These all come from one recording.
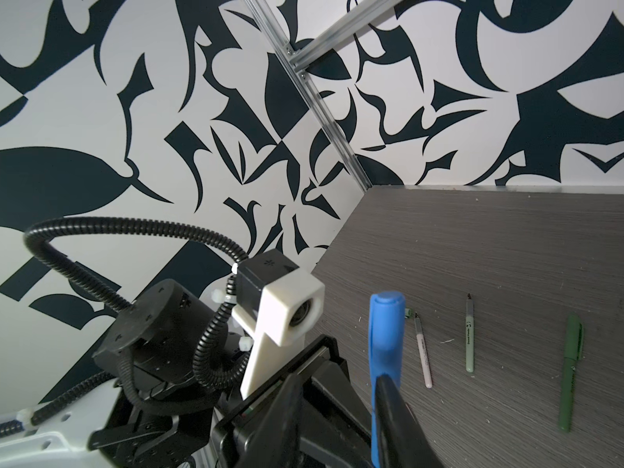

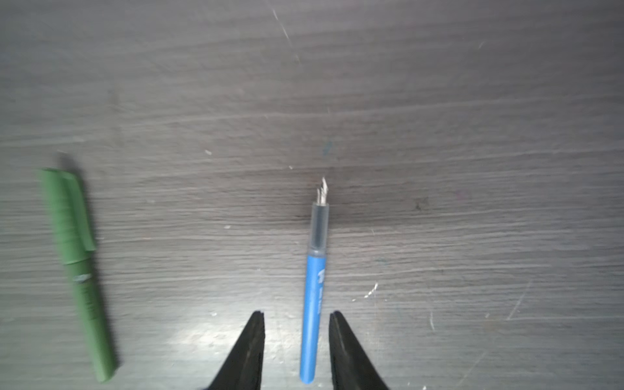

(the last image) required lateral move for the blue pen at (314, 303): Right
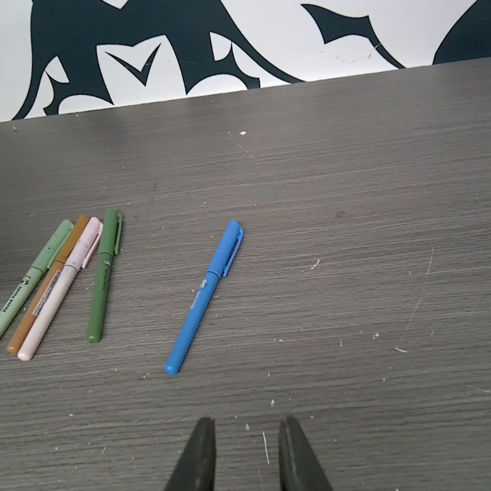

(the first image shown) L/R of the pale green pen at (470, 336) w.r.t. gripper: Right
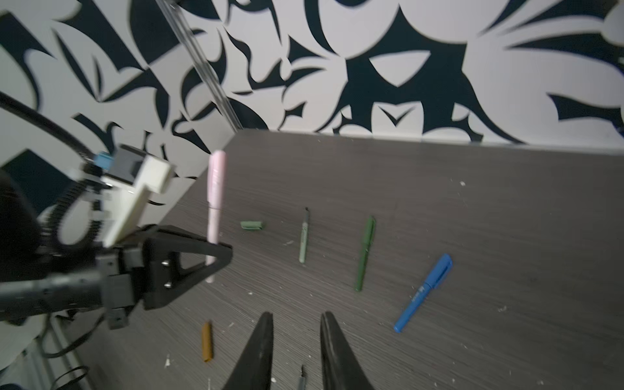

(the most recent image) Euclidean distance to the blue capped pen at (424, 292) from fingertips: 0.310 meters
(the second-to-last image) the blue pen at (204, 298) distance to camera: 0.267 meters
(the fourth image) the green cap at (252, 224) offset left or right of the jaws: 0.103 meters to the left
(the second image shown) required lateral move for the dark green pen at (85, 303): Left
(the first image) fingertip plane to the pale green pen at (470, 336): 0.240 meters
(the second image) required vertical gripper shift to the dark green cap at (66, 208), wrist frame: 0.019 meters up
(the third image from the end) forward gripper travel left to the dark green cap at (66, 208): 0.060 meters
